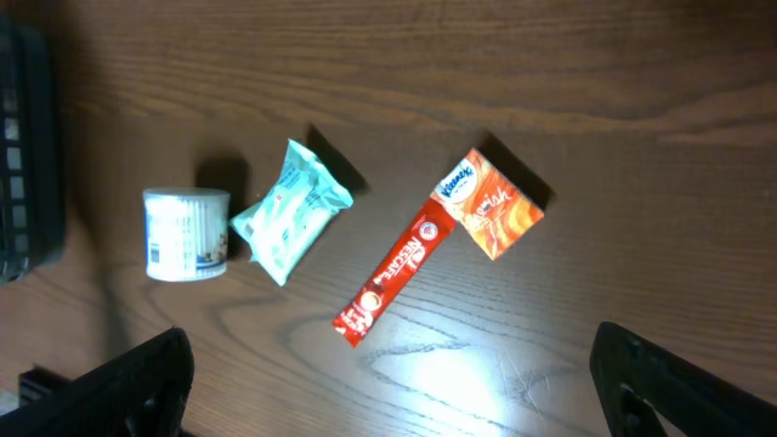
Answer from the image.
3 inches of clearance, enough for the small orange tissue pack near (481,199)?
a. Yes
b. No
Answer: a.
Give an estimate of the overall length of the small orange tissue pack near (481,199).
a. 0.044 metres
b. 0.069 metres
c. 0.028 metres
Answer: b.
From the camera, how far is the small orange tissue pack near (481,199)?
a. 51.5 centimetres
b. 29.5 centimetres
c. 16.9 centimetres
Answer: b.
